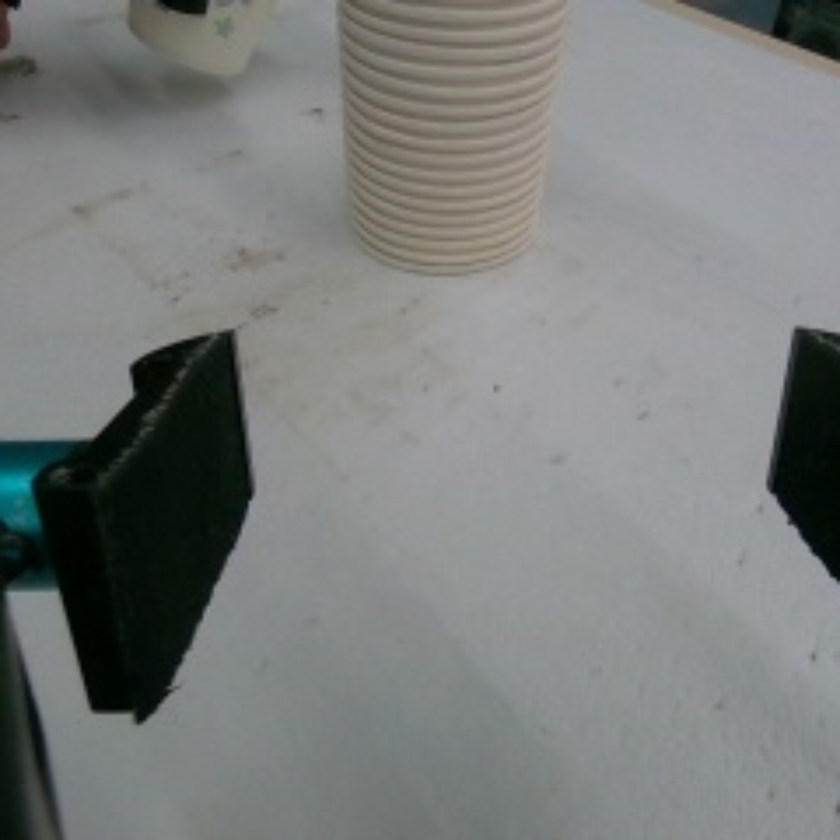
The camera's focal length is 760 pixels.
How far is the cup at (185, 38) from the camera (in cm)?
33.0
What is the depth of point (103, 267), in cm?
26.7
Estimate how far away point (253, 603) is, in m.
0.180
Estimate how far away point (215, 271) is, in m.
0.267
